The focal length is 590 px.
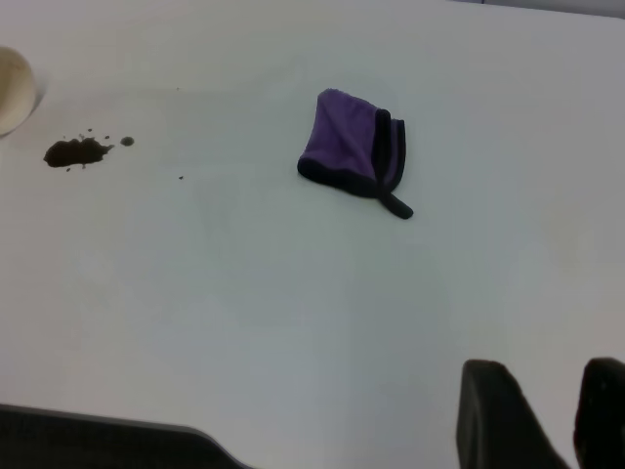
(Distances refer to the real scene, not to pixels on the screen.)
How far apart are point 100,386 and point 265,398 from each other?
13.4 centimetres

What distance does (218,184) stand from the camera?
0.595 m

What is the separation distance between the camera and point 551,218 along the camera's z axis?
0.579 m

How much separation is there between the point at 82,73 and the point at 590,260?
1.857ft

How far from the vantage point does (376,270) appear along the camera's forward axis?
545 mm

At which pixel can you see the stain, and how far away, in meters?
[74, 151], 0.613 meters

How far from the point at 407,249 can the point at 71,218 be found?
320mm

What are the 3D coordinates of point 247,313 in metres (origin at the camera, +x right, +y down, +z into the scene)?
(-0.052, 0.065, 0.521)

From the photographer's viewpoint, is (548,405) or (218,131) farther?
(218,131)

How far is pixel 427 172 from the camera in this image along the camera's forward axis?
0.607 metres

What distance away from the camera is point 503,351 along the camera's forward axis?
506 millimetres

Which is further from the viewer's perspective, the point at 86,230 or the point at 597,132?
the point at 597,132

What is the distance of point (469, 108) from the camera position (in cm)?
65.5

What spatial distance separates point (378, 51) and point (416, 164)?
6.83 inches

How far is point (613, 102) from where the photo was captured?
0.664 m

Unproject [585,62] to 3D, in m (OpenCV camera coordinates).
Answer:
(0.324, -0.207, 0.698)

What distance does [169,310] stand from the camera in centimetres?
52.2

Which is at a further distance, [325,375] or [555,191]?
[555,191]
